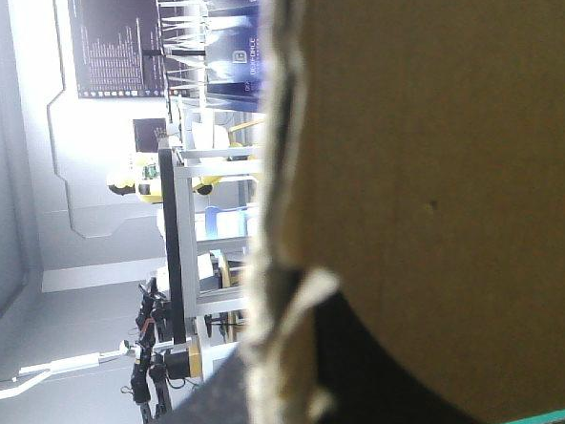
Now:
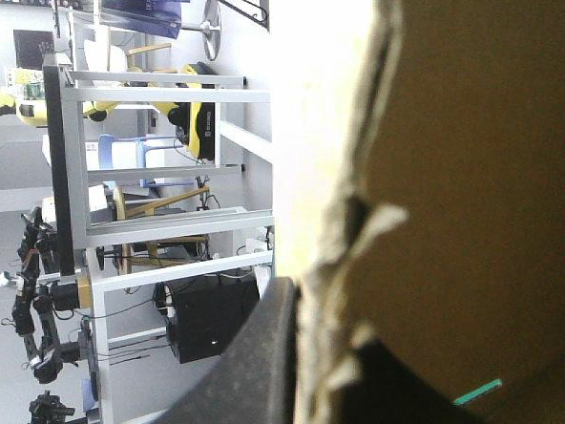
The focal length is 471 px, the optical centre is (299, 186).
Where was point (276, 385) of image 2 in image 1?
on the gripper
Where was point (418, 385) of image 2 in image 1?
on the gripper
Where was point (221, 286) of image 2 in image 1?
hidden
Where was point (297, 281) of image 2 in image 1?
moved
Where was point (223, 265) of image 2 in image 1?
hidden
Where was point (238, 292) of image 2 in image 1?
hidden
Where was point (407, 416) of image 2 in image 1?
on the gripper
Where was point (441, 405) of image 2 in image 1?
on the gripper
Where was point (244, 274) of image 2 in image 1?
hidden
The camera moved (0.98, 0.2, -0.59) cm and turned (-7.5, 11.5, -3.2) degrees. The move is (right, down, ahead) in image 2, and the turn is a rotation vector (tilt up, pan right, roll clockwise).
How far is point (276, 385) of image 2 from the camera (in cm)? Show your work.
In image 1: it moves with the camera, so can't triangulate
Depth by eye ~ 7.2 cm
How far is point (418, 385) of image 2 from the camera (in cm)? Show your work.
In image 1: it moves with the camera, so can't triangulate
Depth by eye ~ 7.1 cm
